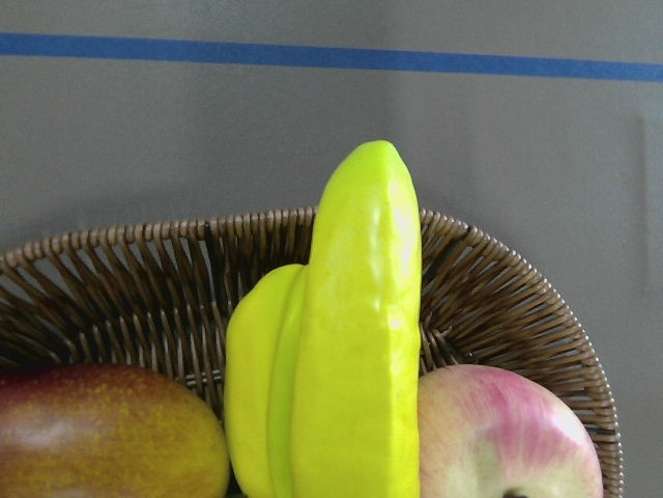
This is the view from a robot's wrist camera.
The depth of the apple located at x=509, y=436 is 16 centimetres.
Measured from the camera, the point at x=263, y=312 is 18 centimetres away.
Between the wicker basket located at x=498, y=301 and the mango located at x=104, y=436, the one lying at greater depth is the wicker basket.
